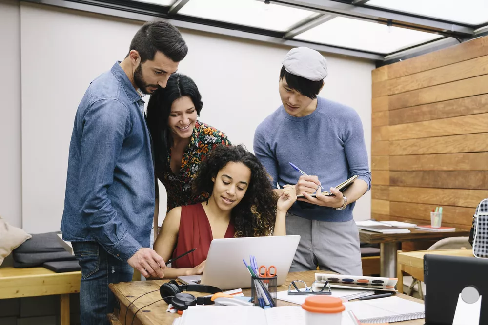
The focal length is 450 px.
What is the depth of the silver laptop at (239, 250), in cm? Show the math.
Endpoints: (205, 264), (293, 260)
Physical size ≈ 27.9 cm
Size in the image = √((293 - 205)² + (264 - 260)²) = 88 px
Distance from the camera = focal length × physical size / size in the image = 450 × 27.9 / 88 = 142.7 cm
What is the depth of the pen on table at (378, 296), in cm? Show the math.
Endpoints: (358, 298), (394, 294)
Physical size ≈ 11.4 cm
Size in the image = √((394 - 358)² + (298 - 294)²) = 36 px
Distance from the camera = focal length × physical size / size in the image = 450 × 11.4 / 36 = 142.5 cm
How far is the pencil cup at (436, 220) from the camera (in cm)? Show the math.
Endpoints: (436, 212), (436, 228)
Physical size ≈ 12.6 cm
Size in the image = 228 - 212 = 16 px
Distance from the camera = focal length × physical size / size in the image = 450 × 12.6 / 16 = 354.4 cm
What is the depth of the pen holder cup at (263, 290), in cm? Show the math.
Endpoints: (263, 277), (263, 308)
Physical size ≈ 8.4 cm
Size in the image = 308 - 277 = 31 px
Distance from the camera = focal length × physical size / size in the image = 450 × 8.4 / 31 = 121.9 cm
